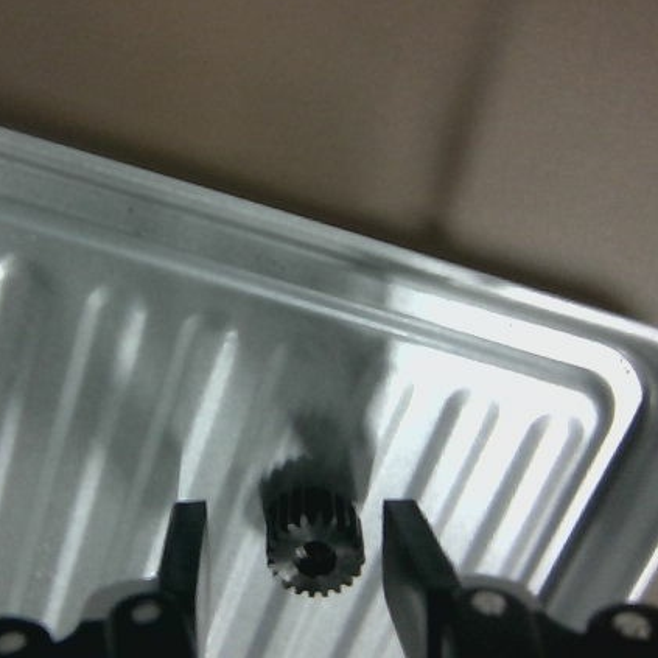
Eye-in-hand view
[request] How much must you move, and which ways, to put your fingers on the ribbed silver tray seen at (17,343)? (in centimeters)
[reply] 5.8 cm to the left, 4.6 cm up and 0.6 cm back, gripper frame.
[request] How much must you move, and which ways, to put your fingers on the small dark toothed gear? (in centimeters)
[reply] 0.4 cm to the right, 0.0 cm down and 0.4 cm back, gripper frame.
